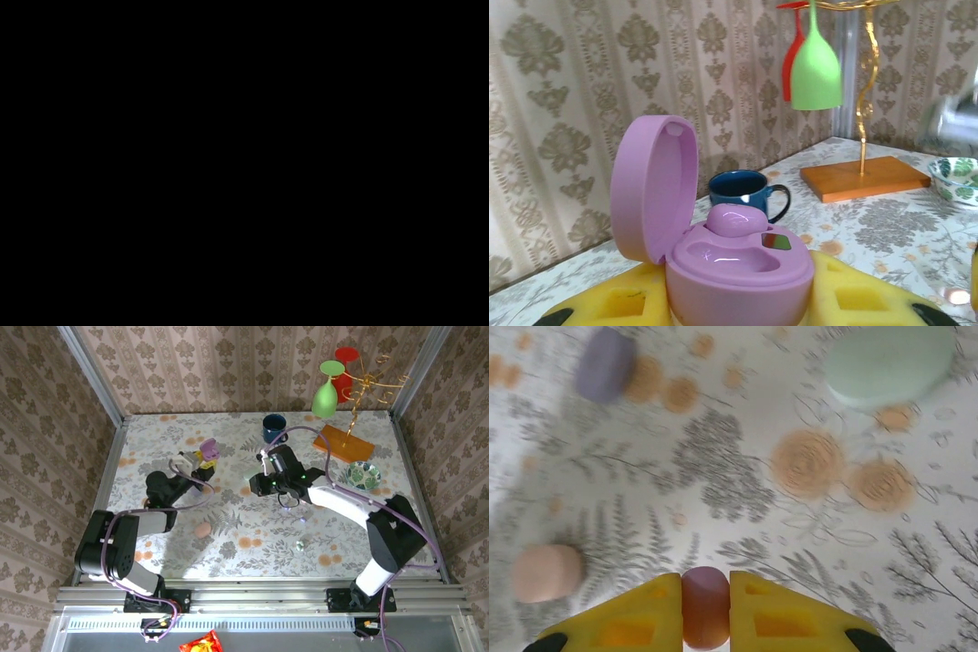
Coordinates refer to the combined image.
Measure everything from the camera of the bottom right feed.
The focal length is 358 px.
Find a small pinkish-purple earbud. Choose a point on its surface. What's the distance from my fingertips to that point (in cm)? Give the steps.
Where the fingertips would meet: pixel (705, 591), depth ≈ 9.3 cm
Small pinkish-purple earbud: pixel (704, 607), depth ≈ 8.7 cm
Ahead = object depth - fingertip depth = 8.7 - 9.3 = -0.6 cm
Right of the fingertips ≈ 0.0 cm
Down from the fingertips ≈ 0.2 cm
Distance = √(ahead² + right² + down²) = √((-0.6)² + 0.0² + 0.2²) = 0.6 cm
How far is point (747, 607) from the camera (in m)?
0.072
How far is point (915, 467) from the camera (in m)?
0.184
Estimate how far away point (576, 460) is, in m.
0.303
